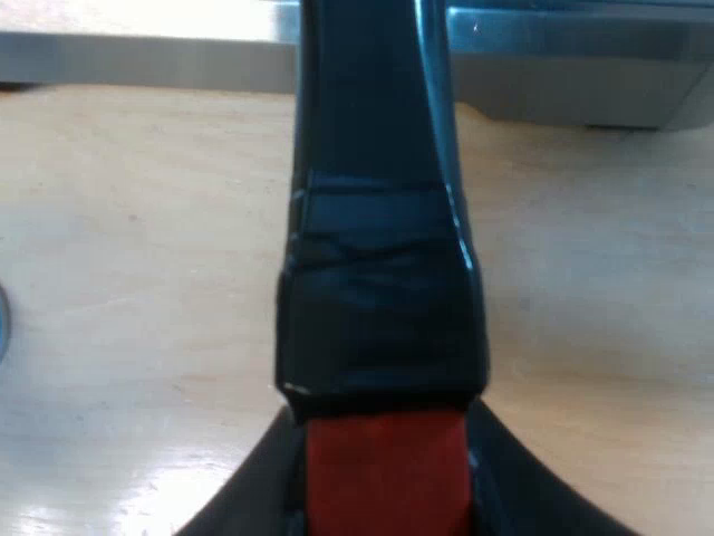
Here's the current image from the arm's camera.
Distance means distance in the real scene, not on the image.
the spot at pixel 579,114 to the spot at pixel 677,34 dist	3.9 cm
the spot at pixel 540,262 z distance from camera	24.4 cm
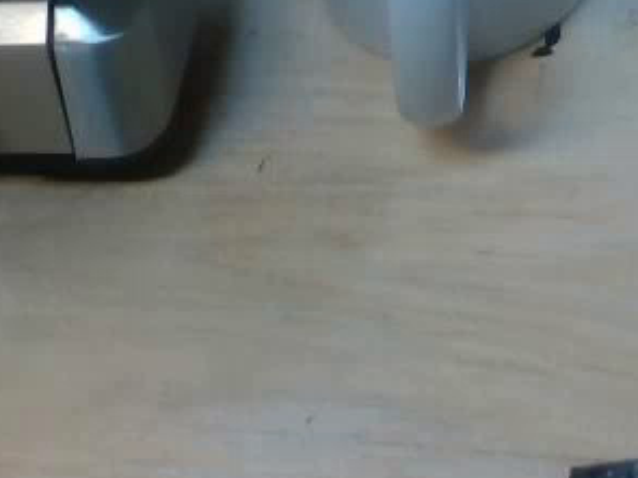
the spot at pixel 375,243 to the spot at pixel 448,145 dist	3.6 cm
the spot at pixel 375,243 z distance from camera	34.7 cm
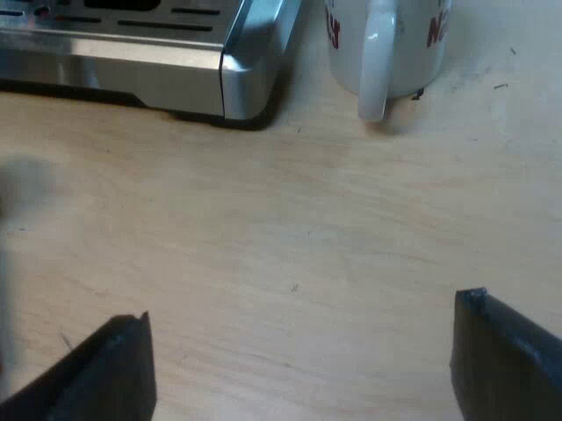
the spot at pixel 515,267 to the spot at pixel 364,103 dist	12.7 cm
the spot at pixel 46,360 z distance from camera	30.1 cm
